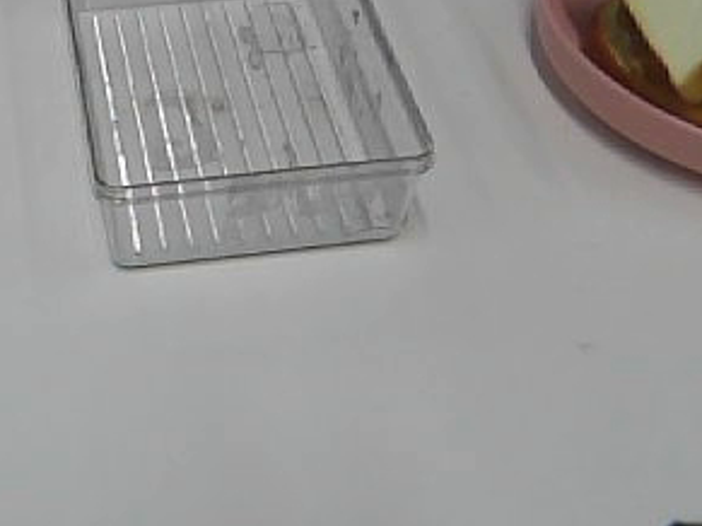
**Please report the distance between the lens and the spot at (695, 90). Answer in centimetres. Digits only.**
52.6

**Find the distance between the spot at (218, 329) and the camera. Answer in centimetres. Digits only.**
45.8

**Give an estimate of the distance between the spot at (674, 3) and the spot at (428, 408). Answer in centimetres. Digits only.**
21.5

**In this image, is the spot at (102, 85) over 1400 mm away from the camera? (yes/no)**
No

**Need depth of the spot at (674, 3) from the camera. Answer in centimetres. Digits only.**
53.6

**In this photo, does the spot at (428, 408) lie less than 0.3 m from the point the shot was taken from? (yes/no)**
No

